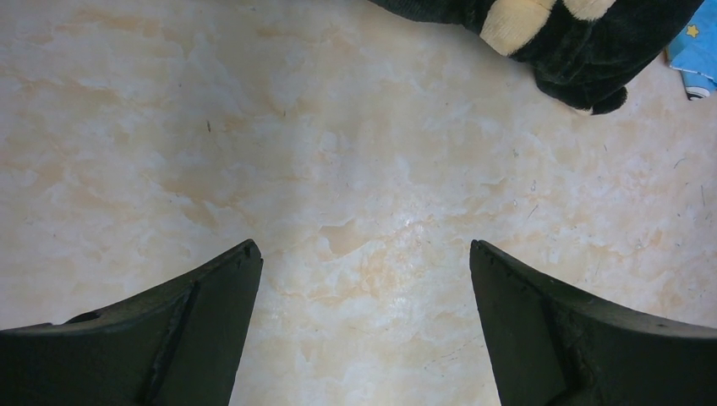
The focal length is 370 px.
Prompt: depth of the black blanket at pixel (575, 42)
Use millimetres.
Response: 246

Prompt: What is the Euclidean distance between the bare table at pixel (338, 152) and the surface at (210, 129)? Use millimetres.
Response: 97

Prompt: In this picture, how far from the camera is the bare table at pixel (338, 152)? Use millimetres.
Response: 294

